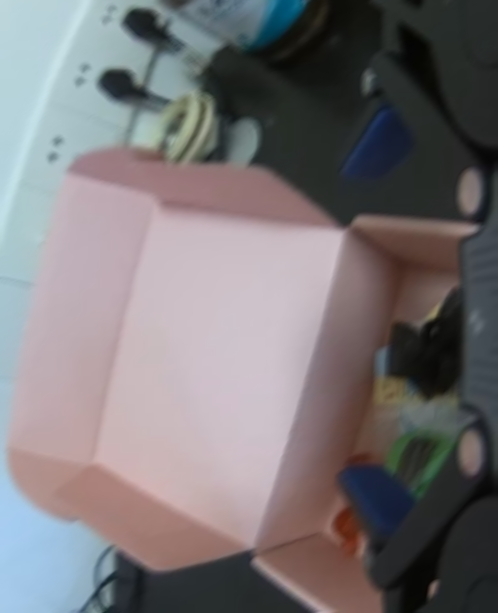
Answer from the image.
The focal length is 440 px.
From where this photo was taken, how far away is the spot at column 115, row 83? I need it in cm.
38.5
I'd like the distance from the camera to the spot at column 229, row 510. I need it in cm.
21.1
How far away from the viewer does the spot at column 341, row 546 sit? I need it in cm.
22.2
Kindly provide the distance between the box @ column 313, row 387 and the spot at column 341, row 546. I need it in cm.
10.1
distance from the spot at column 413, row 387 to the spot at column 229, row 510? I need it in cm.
11.2
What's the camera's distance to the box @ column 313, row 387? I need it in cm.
20.9
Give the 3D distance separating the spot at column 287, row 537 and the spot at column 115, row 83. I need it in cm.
41.7
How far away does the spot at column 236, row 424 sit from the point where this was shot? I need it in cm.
21.5
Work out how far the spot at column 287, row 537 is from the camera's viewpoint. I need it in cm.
21.6
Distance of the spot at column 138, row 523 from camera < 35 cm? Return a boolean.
true
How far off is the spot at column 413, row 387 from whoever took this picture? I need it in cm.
20.6
